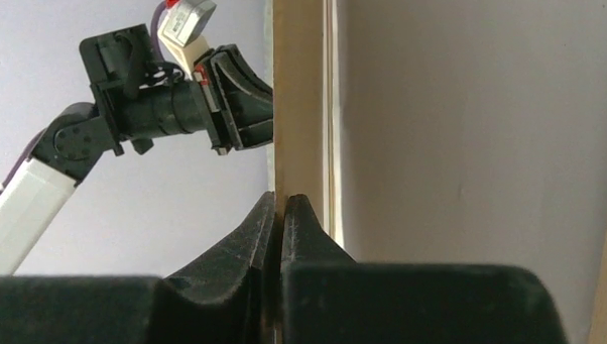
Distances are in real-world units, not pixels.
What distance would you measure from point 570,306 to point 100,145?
1.356ft

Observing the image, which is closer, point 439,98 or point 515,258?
point 515,258

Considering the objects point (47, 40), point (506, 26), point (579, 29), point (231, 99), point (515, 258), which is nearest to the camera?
point (579, 29)

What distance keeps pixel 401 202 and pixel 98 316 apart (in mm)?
315

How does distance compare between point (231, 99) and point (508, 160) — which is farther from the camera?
point (231, 99)

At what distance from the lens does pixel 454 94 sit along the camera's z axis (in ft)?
0.838

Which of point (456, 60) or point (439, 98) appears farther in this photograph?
point (439, 98)

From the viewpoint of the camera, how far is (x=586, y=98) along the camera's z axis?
0.579 ft

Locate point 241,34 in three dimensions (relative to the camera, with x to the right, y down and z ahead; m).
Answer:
(-0.107, -0.236, 0.739)

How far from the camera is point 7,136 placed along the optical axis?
2.286ft

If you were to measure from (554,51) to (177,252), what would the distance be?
2.610ft

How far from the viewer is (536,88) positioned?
7.83 inches

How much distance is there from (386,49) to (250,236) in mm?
253

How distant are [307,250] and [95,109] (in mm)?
427

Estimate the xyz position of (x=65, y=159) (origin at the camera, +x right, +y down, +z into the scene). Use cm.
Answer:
(-24.3, -1.3, 44.3)

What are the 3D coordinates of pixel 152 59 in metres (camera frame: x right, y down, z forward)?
(-0.153, -0.115, 0.438)

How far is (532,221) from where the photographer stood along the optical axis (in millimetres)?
214

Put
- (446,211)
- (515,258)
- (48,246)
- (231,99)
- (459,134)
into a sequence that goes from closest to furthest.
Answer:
(515,258)
(459,134)
(446,211)
(231,99)
(48,246)

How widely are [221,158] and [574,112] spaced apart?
68.8cm

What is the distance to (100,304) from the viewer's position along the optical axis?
33mm

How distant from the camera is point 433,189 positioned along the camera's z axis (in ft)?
0.958

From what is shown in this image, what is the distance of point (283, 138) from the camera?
13.1 cm

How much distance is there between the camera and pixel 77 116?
0.439 meters
